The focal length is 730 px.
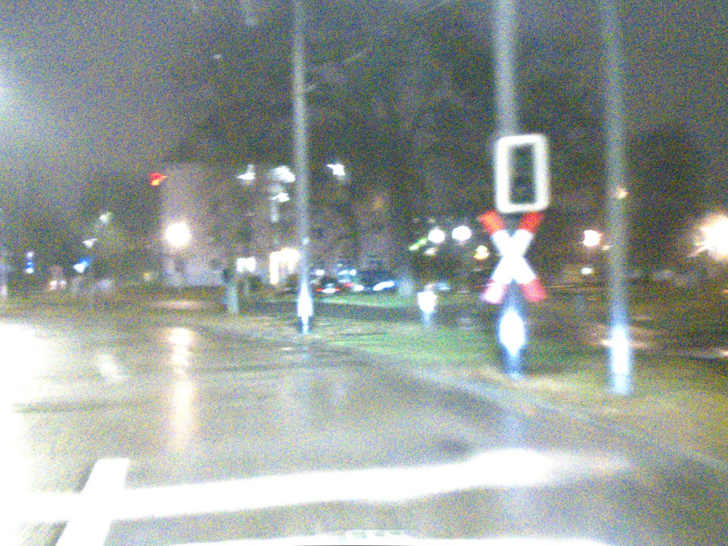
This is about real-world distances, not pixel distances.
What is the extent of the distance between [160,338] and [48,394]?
8.66m

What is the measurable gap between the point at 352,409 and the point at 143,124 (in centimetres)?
2031

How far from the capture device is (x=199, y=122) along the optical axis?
21909 mm

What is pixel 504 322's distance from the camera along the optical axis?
20182mm

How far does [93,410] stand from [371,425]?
10.6 ft

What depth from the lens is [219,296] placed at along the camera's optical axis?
130 ft

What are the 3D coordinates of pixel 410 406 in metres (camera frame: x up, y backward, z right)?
(-1.47, -8.52, 0.53)

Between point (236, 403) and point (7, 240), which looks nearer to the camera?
point (236, 403)

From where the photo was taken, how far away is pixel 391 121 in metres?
27.1

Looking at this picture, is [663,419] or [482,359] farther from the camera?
[482,359]

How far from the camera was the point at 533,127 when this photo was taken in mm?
35481

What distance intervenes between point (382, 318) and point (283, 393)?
11.9 meters

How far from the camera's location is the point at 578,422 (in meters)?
7.32

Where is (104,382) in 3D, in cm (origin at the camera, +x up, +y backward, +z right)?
(-150, -1047, -372)

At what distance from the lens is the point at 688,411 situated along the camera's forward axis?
729 centimetres

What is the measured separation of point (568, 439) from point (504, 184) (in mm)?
14246

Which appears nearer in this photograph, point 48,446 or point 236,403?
point 48,446

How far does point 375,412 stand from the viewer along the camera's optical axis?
8.11 meters

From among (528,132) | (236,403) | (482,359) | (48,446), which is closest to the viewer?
(48,446)

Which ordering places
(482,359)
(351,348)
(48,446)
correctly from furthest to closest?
(351,348)
(482,359)
(48,446)

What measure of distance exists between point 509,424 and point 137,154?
21.3m

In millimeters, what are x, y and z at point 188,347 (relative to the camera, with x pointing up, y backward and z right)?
(-1495, -15373, -3688)

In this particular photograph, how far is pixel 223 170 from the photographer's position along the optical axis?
25.3 meters
